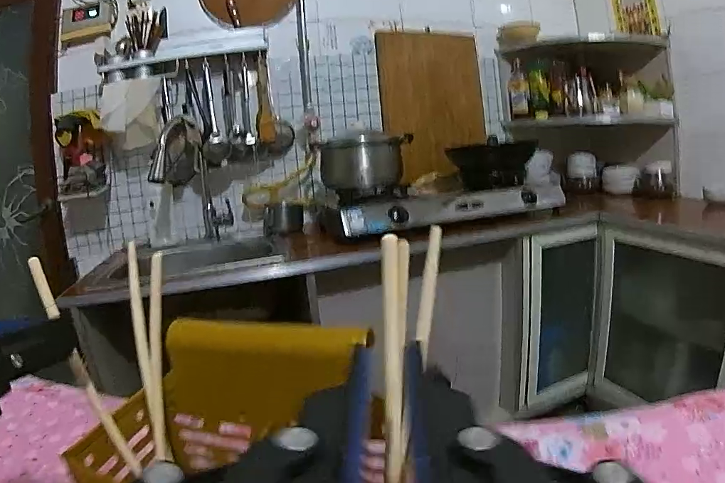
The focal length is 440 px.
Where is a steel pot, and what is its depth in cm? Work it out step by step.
Position in the image: (360, 163)
Edge pixels: (320, 161), (402, 161)
Span in the image = 402 - 320 = 82 px
Real span ≈ 23.7 cm
Depth = focal length * real span / span in the image = 440 * 23.7 / 82 = 127.2 cm
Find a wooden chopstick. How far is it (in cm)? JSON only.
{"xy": [111, 423], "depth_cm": 16.9}
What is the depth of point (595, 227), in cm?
126.4
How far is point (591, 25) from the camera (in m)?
1.749
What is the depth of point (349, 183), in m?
1.230
